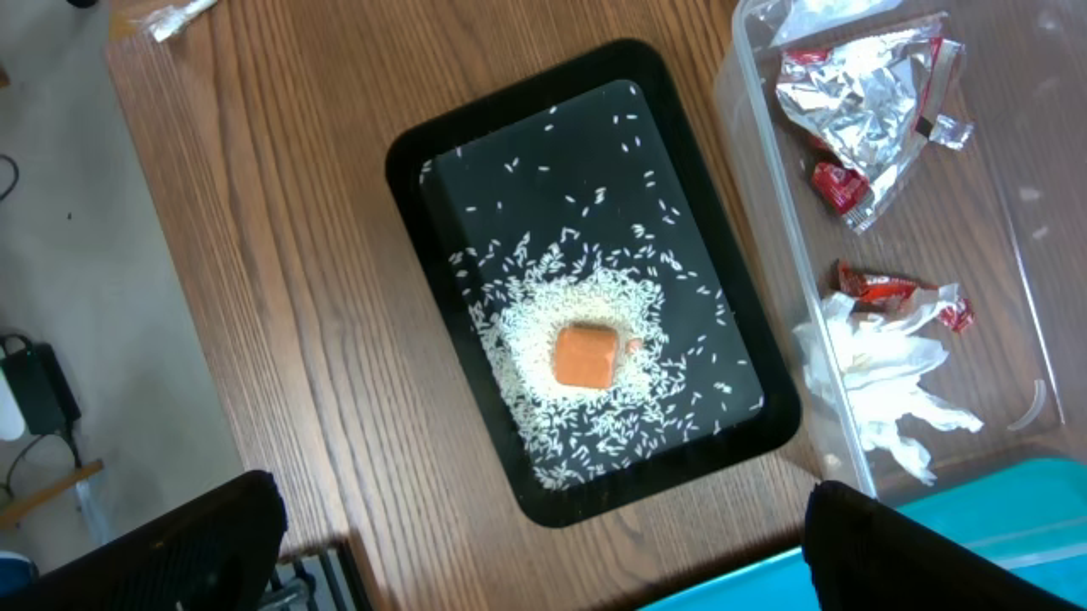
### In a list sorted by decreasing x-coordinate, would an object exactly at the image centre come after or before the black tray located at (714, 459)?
after

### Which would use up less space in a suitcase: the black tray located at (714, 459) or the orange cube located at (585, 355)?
the orange cube

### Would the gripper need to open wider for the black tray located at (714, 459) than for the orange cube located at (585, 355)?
yes

